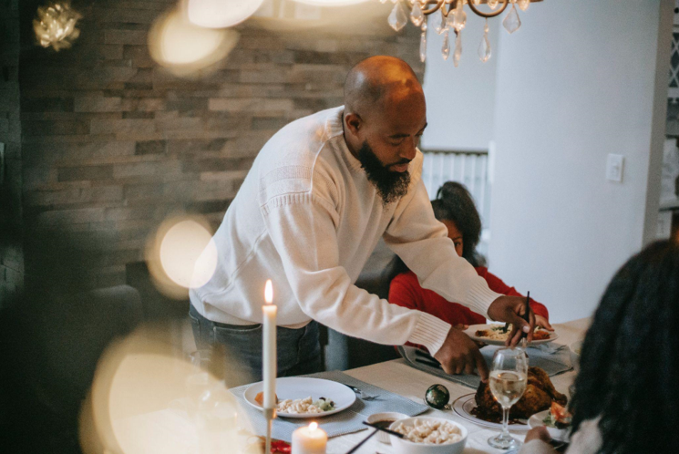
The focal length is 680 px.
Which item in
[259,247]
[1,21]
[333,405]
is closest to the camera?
[333,405]

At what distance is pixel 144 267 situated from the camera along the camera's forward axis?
8.00 ft

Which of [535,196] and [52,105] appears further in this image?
[535,196]

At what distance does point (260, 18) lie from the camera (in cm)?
260

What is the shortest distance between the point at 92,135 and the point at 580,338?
1730mm

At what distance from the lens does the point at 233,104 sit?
260 centimetres

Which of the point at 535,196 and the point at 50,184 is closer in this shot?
the point at 50,184

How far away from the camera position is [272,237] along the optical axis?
1.63m

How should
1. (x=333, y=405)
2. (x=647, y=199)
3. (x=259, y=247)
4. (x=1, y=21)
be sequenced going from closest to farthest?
(x=333, y=405) < (x=259, y=247) < (x=1, y=21) < (x=647, y=199)

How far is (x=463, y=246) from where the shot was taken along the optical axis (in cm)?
250

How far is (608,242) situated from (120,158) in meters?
2.05

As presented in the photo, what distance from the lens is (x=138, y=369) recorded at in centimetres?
235

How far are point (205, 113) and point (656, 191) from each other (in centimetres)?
187

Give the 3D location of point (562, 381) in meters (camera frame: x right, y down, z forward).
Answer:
(0.58, 0.40, 1.74)

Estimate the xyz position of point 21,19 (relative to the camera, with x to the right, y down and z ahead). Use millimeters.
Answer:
(-989, -645, 2100)

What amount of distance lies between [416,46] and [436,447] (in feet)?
7.44

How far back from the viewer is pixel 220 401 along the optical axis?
108 cm

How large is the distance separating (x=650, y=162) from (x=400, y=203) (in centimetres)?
141

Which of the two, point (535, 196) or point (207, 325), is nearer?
point (207, 325)

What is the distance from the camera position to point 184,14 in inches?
95.4

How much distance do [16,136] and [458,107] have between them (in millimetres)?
6536

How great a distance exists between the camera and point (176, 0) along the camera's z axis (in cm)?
240

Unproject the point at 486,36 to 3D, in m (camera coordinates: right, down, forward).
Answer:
(0.41, -0.54, 1.90)
